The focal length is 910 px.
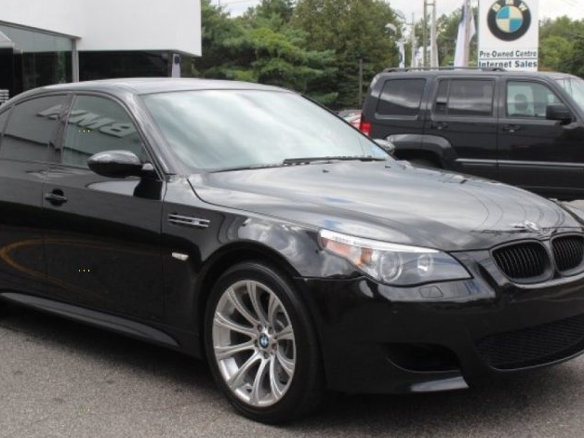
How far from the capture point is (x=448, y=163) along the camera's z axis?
38.6 ft

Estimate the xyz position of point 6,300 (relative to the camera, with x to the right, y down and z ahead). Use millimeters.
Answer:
(-1886, 540, 5944)

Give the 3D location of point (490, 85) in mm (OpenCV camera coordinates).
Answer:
(2538, -1713, 11721)

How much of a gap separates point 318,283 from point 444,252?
0.56 meters

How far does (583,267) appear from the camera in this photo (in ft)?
14.5

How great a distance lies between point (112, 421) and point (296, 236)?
4.17ft

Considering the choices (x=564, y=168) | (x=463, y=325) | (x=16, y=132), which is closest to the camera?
(x=463, y=325)

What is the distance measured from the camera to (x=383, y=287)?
386 cm

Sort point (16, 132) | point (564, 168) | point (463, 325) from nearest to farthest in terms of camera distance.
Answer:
1. point (463, 325)
2. point (16, 132)
3. point (564, 168)

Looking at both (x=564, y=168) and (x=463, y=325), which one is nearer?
(x=463, y=325)

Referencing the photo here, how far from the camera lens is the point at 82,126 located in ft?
18.0

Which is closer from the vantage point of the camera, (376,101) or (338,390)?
(338,390)

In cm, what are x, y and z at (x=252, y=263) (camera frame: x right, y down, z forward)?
(-18, 21, 424)

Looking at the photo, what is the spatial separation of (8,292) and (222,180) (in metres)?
2.00

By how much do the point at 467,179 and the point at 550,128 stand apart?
6.55 m

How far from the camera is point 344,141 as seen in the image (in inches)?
224

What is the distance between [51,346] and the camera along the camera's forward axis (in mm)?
5708

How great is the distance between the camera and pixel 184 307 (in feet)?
15.0

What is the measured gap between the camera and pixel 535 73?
38.3 feet

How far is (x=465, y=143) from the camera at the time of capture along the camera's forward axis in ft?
38.4

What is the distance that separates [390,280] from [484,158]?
26.5 feet

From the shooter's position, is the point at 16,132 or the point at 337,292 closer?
the point at 337,292

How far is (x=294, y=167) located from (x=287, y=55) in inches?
2580
